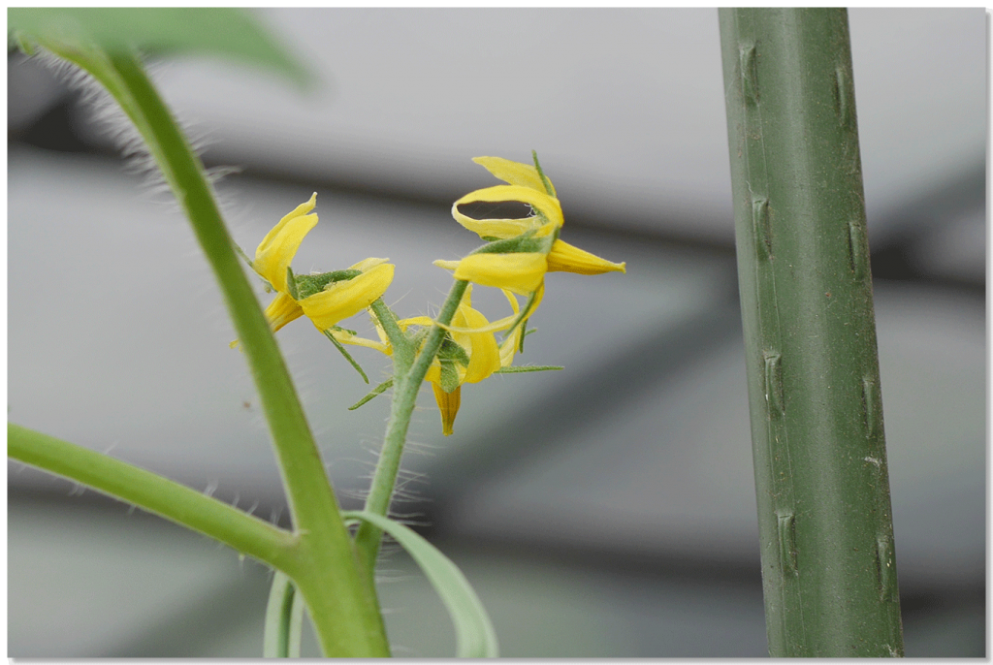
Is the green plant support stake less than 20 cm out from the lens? Yes.
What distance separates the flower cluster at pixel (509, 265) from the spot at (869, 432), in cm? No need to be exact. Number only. 6
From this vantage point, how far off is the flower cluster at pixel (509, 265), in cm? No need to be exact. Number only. 10
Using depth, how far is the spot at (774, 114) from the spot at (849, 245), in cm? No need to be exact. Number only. 2
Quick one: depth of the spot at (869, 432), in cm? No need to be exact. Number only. 13
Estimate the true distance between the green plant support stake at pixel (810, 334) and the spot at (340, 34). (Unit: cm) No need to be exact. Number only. 11
